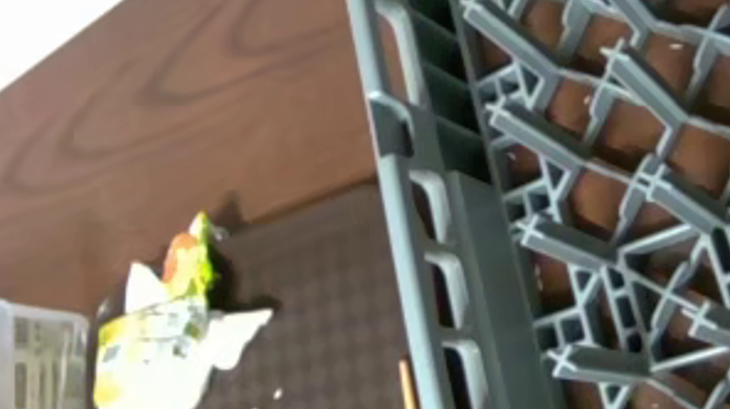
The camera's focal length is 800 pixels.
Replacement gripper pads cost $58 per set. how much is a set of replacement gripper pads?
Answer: $58 per set
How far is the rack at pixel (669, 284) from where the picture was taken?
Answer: roughly 335mm
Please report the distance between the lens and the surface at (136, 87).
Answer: roughly 658mm
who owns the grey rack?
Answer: Can't tell who owns it from a photo.
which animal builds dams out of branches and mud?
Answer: The beaver
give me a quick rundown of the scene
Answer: A grey plastic rack with an open lattice base fills the right side, over a brown wood-grain surface. On the left there's a crumpled yellow, green and white wrapper at the edge of a dark textured mat or tray. Part of a clear plastic container shows at the left edge.
